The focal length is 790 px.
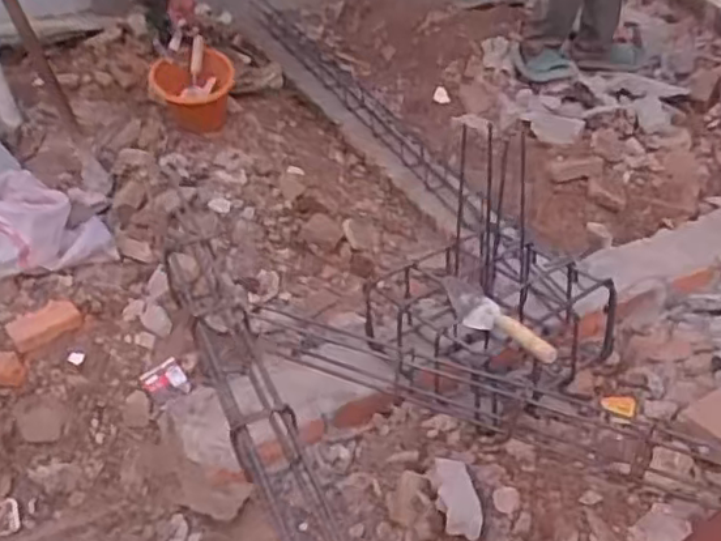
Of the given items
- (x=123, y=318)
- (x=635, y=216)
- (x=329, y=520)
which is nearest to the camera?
(x=329, y=520)

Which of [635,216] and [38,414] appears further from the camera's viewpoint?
[635,216]

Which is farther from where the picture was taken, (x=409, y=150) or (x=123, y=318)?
(x=409, y=150)

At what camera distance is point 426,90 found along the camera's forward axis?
2653 mm

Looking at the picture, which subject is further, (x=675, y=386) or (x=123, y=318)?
(x=123, y=318)

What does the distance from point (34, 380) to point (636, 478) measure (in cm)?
122.0

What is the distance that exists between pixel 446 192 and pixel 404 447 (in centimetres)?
86.2

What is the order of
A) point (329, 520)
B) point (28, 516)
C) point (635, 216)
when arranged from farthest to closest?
1. point (635, 216)
2. point (28, 516)
3. point (329, 520)

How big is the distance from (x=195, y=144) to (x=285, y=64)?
71.4 cm

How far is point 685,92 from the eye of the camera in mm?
2382

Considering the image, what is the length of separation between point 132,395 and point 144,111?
100.0 cm

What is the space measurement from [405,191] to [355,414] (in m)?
0.840

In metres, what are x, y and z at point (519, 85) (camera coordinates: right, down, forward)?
(0.490, -0.571, 2.431)

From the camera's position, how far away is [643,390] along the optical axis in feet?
5.003

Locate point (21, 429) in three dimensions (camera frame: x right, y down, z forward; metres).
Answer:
(-0.701, 0.328, 1.666)

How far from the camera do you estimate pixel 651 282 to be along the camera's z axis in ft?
6.050

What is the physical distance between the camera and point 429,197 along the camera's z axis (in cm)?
220.4

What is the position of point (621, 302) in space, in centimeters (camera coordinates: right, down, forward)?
(60.8, 7.5, 182.8)

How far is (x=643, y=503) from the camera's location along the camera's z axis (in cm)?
130.2

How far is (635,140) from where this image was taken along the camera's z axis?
2.199 metres

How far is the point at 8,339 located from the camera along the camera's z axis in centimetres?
177.1

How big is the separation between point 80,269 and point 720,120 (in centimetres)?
184.0

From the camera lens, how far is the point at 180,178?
208.1 centimetres
